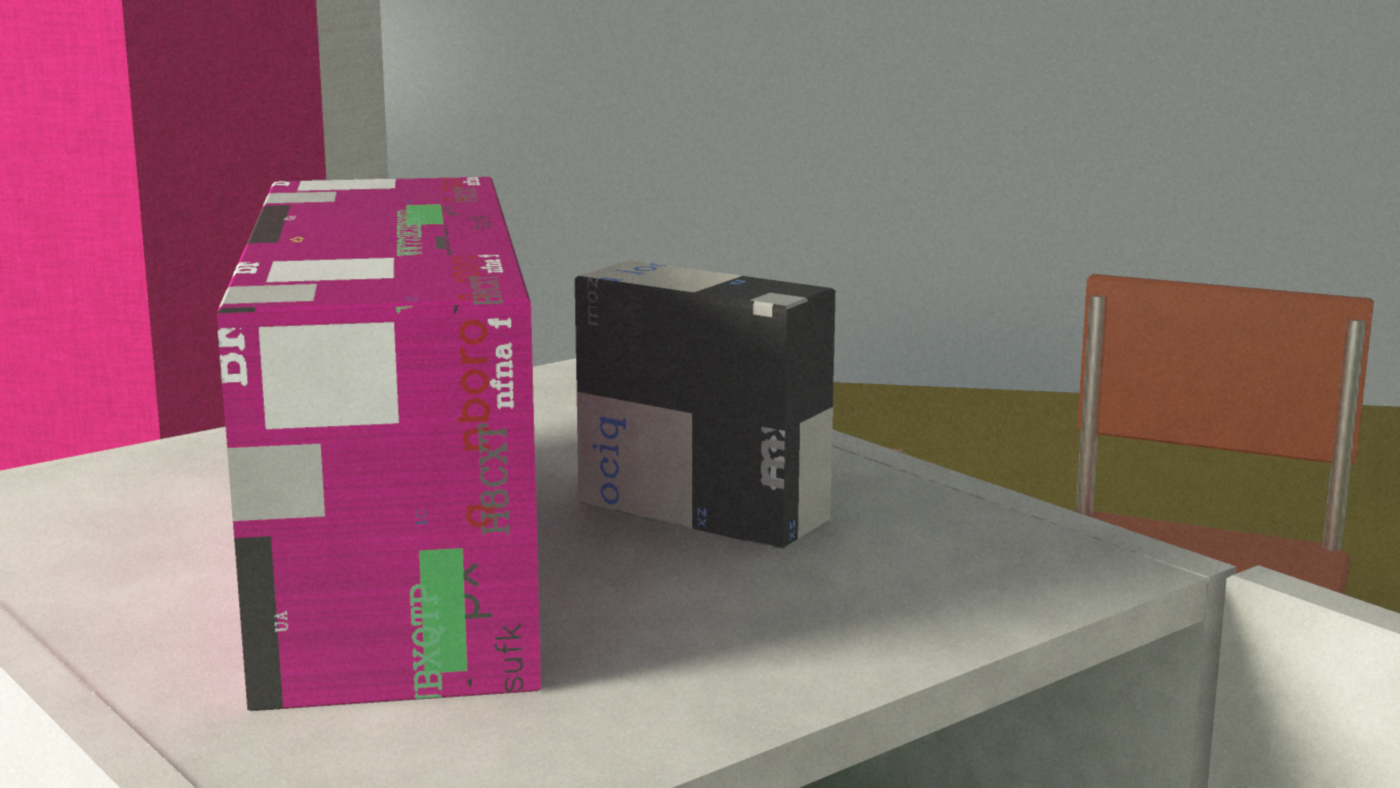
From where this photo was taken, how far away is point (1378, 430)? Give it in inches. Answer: Approximately 189.5 inches.
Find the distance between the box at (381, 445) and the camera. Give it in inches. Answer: Approximately 15.2 inches.
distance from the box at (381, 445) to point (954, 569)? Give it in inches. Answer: Approximately 6.9 inches.
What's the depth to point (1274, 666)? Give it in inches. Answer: Approximately 18.6 inches.
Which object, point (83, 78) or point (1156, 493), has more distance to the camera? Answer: Point (1156, 493).
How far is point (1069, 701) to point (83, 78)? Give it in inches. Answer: Approximately 55.7 inches.
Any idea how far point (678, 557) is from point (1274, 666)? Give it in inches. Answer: Approximately 6.5 inches.
